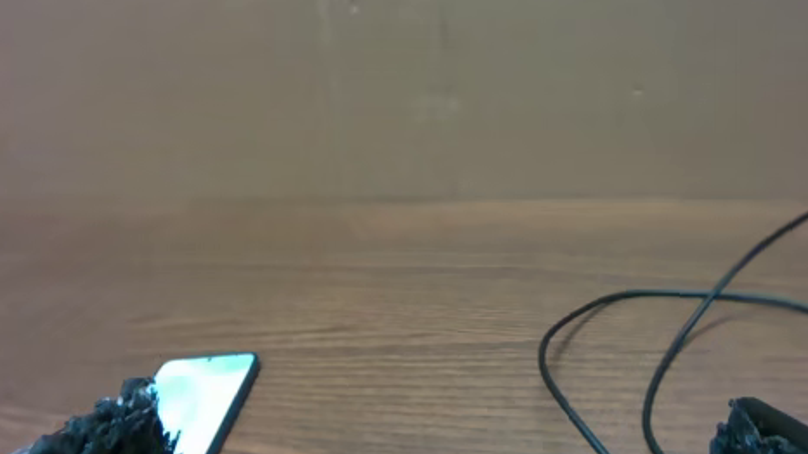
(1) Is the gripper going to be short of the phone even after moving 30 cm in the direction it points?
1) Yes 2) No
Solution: 2) No
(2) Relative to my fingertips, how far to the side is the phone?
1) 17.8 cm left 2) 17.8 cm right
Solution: 1) 17.8 cm left
